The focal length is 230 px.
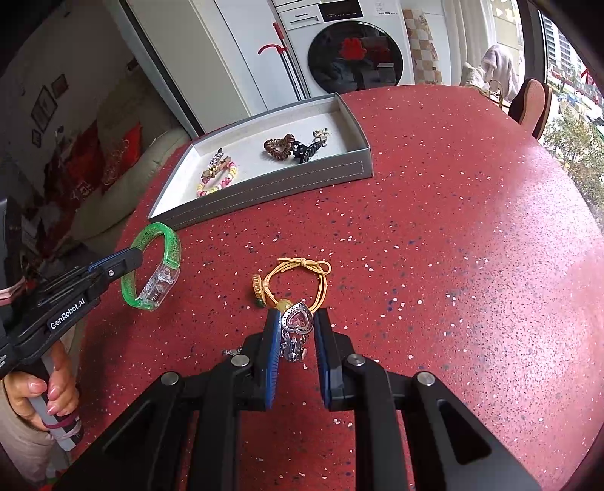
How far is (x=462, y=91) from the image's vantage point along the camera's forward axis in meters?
0.294

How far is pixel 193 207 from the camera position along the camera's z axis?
25.6 cm

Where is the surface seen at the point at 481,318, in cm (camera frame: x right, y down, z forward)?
(13.2, 4.3, 12.2)

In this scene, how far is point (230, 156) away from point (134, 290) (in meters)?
0.273

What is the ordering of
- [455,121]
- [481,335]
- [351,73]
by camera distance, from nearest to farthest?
[481,335]
[455,121]
[351,73]

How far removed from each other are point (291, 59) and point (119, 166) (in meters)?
1.128

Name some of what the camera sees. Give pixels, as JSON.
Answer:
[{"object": "yellow cord bracelet", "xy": [302, 280]}]

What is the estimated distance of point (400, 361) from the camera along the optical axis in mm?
130

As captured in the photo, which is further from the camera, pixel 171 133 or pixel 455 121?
pixel 171 133

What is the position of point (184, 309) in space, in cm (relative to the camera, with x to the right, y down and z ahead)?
(-11.2, 5.2, 21.1)

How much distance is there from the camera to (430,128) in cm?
25.0

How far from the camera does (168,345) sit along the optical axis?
19.4 cm

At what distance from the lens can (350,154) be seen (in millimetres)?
204

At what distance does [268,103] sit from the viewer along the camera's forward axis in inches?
44.86

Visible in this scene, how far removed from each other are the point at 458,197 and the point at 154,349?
13.49 inches

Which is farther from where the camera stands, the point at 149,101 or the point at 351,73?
the point at 149,101

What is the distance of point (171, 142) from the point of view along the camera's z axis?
895mm

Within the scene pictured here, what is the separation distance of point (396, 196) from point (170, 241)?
0.202 m
